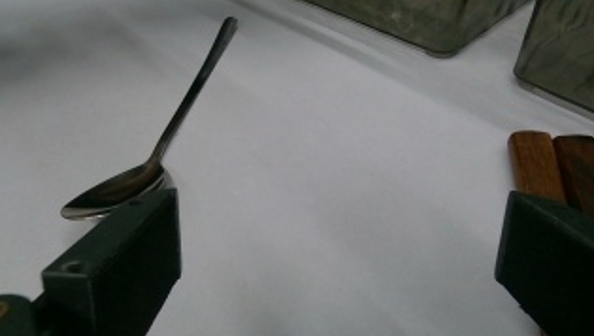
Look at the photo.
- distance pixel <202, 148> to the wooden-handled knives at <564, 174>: 0.155 metres
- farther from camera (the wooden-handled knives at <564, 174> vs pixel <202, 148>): Pixel <202, 148>
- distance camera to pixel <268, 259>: 0.154 metres
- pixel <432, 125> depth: 0.191 metres
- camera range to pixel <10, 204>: 0.193 metres
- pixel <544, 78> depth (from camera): 0.191 metres
